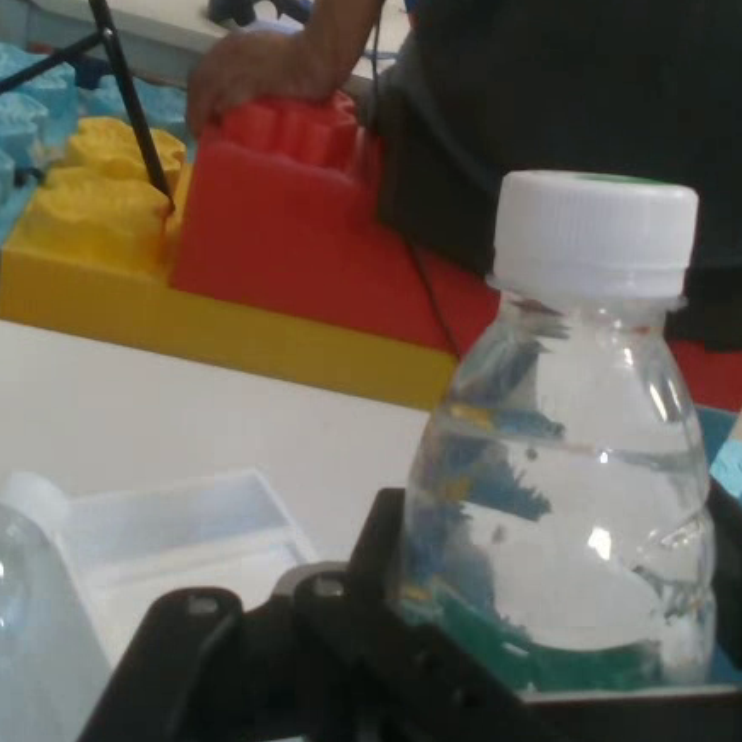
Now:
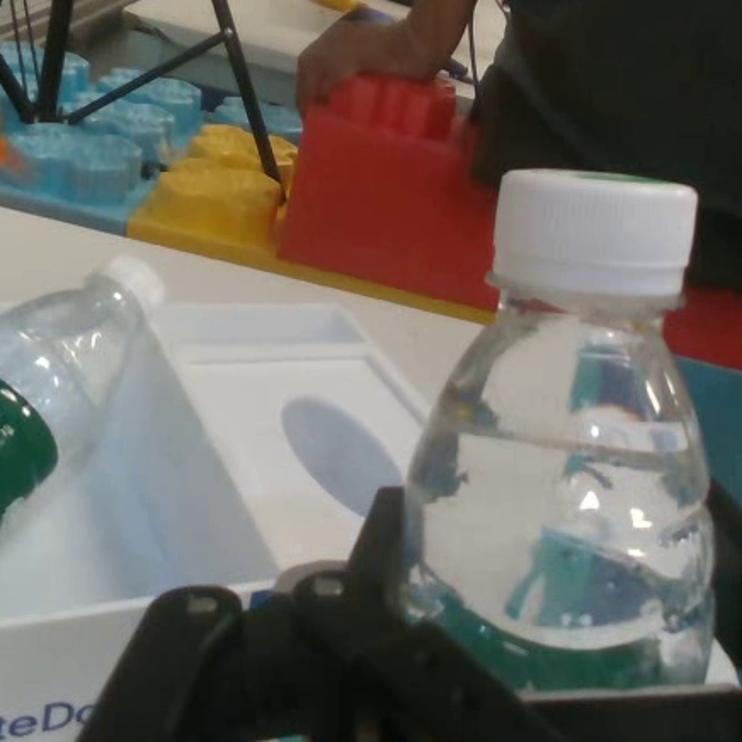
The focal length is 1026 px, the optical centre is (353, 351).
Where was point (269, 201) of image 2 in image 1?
[158, 219]
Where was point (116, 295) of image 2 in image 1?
[14, 526]
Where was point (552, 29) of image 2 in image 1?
[460, 70]
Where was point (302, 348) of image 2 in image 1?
[223, 543]
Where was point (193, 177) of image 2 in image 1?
[73, 195]
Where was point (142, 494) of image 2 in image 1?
[50, 713]
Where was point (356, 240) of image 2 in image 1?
[253, 270]
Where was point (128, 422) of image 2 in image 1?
[31, 629]
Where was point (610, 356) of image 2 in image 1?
moved
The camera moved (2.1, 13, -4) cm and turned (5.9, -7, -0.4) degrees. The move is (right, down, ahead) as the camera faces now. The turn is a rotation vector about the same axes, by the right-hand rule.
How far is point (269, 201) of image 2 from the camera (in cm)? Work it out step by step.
Match in image 1: (158, 219)
Lens distortion: small
With the camera's turn undone = (158, 219) rotated by (-5.9, 7, 0.4) degrees = (287, 326)
Shift in y = 326 − 201 = 125 px
Pixels from centre = 326 − 351 = -25 px
Depth = (focal length × move down − pixels from centre × move ahead) ÷ shift = (1026 × 13 − (-25) × (-4)) ÷ 125 = (13338 − 100) ÷ 125 = 13238 ÷ 125 = 105.9 cm
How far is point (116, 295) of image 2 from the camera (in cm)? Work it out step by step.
Match in image 1: (14, 526)
Lens distortion: small
With the camera's turn undone = (14, 526) rotated by (-5.9, 7, 0.4) degrees = (141, 628)
Shift in y = 628 − 295 = 333 px
Pixels from centre = 628 − 351 = 277 px
Depth = (focal length × move down − pixels from centre × move ahead) ÷ shift = (1026 × 13 − 277 × (-4)) ÷ 333 = (13338 − (-1108)) ÷ 333 = 14446 ÷ 333 = 43.4 cm
